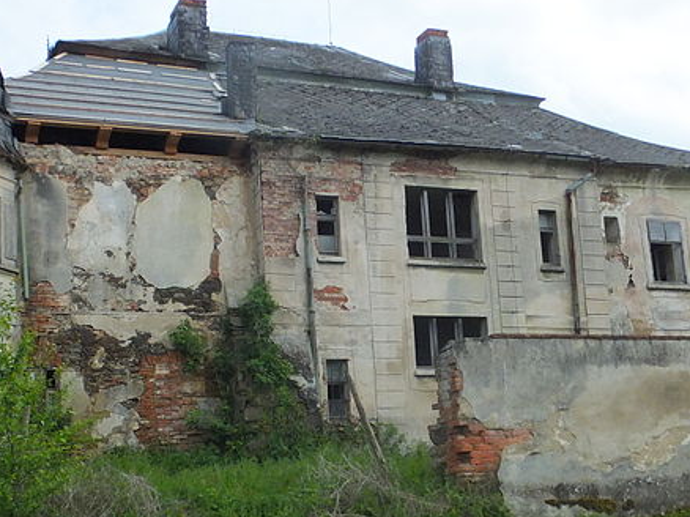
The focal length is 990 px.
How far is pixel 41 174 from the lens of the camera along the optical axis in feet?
55.2

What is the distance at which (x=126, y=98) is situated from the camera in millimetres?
18412

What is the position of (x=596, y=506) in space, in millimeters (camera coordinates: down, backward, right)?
(2866, -11441, 2896)

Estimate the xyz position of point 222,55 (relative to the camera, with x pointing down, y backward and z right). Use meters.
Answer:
(-4.75, -23.49, -2.88)

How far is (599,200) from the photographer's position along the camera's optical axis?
67.9 ft

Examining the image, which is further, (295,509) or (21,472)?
(295,509)

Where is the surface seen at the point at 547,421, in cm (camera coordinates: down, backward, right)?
(190, -1154, 234)

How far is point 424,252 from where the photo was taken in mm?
19121

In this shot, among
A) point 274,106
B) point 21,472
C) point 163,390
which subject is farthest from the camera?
point 274,106

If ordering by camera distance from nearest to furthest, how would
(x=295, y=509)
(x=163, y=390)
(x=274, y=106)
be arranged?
(x=295, y=509), (x=163, y=390), (x=274, y=106)

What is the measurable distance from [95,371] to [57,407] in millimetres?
6217

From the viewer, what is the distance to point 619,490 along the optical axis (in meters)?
11.6

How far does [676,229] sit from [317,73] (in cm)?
909

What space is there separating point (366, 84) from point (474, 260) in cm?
751

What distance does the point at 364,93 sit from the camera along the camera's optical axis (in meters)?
21.7

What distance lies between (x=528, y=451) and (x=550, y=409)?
1.88 ft

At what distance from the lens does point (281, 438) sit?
16.0 metres

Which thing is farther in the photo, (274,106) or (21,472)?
(274,106)

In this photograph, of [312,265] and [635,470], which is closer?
[635,470]

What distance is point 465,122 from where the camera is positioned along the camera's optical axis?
21.3 m

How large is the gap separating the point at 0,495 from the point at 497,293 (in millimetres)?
12264

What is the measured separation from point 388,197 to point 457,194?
167 centimetres

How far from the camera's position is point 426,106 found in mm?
21778
